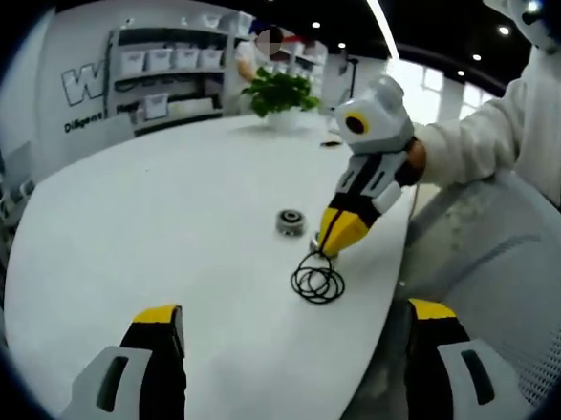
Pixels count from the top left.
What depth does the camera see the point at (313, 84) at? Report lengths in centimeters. about 380.5 cm
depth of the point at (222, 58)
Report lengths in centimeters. about 197.5 cm
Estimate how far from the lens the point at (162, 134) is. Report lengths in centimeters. about 85.8 cm
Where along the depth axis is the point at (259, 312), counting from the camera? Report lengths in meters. about 0.180 m
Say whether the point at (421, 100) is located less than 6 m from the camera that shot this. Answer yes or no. yes
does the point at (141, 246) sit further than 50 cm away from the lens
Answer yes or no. no
